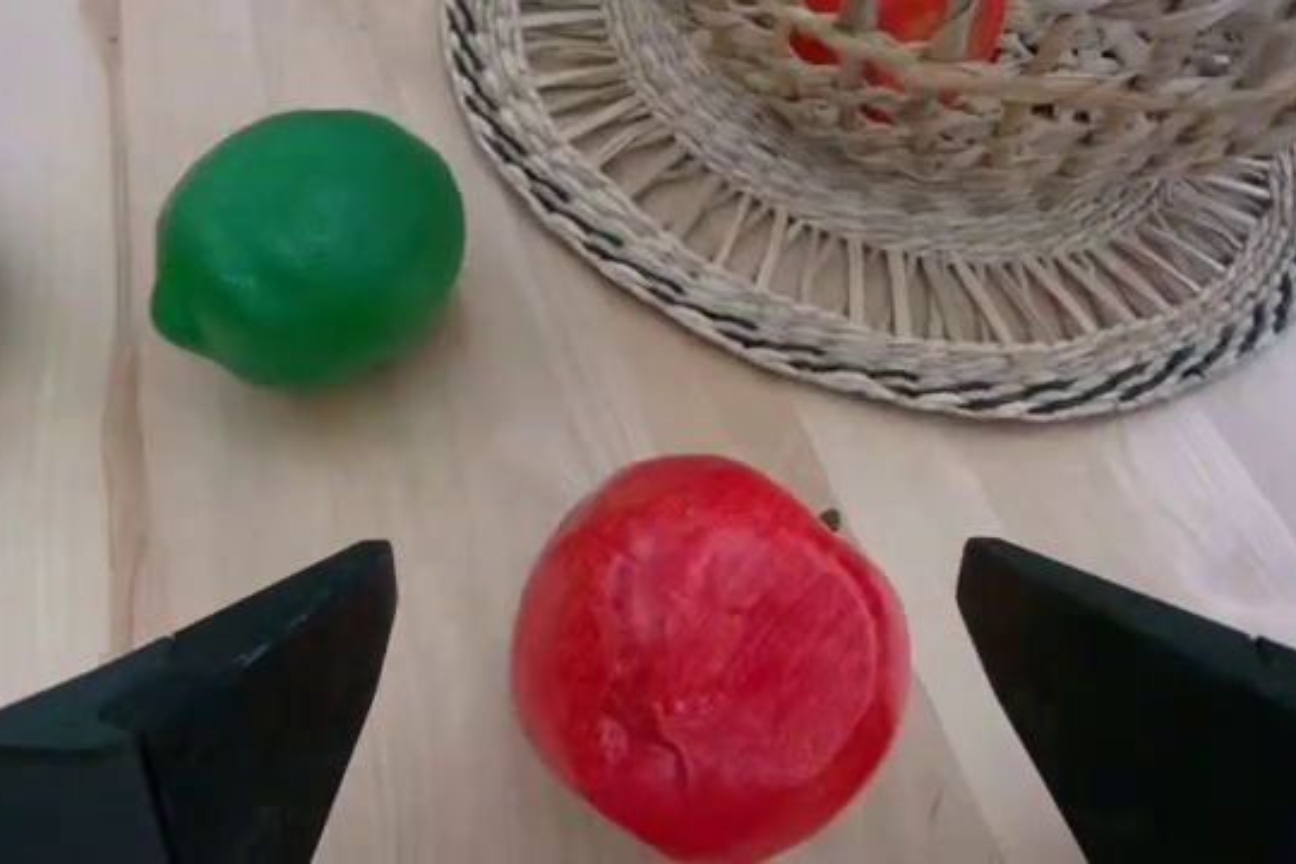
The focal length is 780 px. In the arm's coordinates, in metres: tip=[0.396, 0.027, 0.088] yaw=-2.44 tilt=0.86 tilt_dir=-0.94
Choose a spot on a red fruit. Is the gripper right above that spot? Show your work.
Red fruit: pixel (711, 673)
Spot straight below the gripper: (651, 612)
Offset right in the image ≈ 0.010 m
Offset up in the image ≈ -0.008 m
Image right, in the arm's axes = (cos(yaw), sin(yaw)) = (cos(-2.44), sin(-2.44)) = (-0.764, -0.645)
Image up, in the arm's axes = (-sin(yaw), cos(yaw)) = (0.645, -0.764)
Move = offset right · image right + offset up · image up = 0.010 · (-0.764, -0.645) + (-0.008) · (0.645, -0.764) = (-0.013, 0.000) m
Target = tip + move = (0.396, 0.027) + (-0.013, 0.000) = (0.383, 0.027) m
Length of the move = √((-0.013)² + 0.000²) = 0.013 m
Lined up (within 0.02 m)? 0.013 < 0.02, so yes
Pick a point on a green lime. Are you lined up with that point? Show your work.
Green lime: pixel (313, 217)
Spot straight below the gripper: (651, 612)
Offset right in the image ≈ -0.077 m
Offset up in the image ≈ 0.099 m
Image right, in the arm's axes = (cos(yaw), sin(yaw)) = (cos(-2.44), sin(-2.44)) = (-0.764, -0.645)
Image up, in the arm's axes = (-sin(yaw), cos(yaw)) = (0.645, -0.764)
Move = offset right · image right + offset up · image up = -0.077 · (-0.764, -0.645) + 0.099 · (0.645, -0.764) = (0.123, -0.026) m
Target = tip + move = (0.396, 0.027) + (0.123, -0.026) = (0.519, 0.001) m
Length of the move = √(0.123² + (-0.026)²) = 0.126 m
Lined up (within 0.02 m)? 0.126 ≥ 0.02, so no
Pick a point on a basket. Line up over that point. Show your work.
Basket: pixel (1134, 87)
Spot straight below the gripper: (651, 612)
Offset right in the image ≈ 0.121 m
Offset up in the image ≈ 0.131 m
Image right, in the arm's axes = (cos(yaw), sin(yaw)) = (cos(-2.44), sin(-2.44)) = (-0.764, -0.645)
Image up, in the arm's axes = (-sin(yaw), cos(yaw)) = (0.645, -0.764)
Move = offset right · image right + offset up · image up = 0.121 · (-0.764, -0.645) + 0.131 · (0.645, -0.764) = (-0.008, -0.178) m
Target = tip + move = (0.396, 0.027) + (-0.008, -0.178) = (0.388, -0.151) m
Length of the move = √((-0.008)² + (-0.178)²) = 0.178 m
Lined up before moving (within 0.02 m)? 0.178 ≥ 0.02, so no
